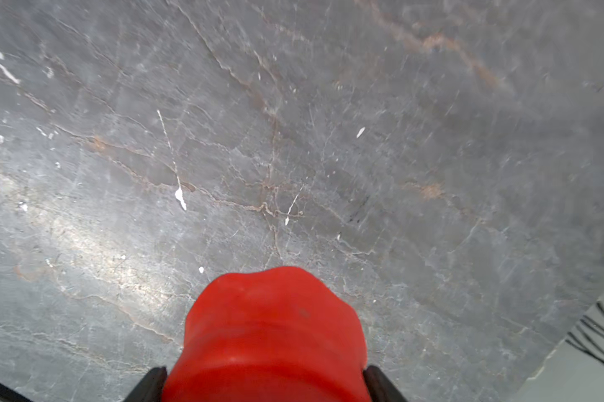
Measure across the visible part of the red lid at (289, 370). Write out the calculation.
True size ≈ 5.1 cm
Opposite edges: (172, 370), (361, 370)
Size in pixels = 361 - 172 = 189 px
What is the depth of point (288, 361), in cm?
6.7
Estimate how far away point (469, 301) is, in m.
0.283
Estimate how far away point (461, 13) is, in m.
0.225
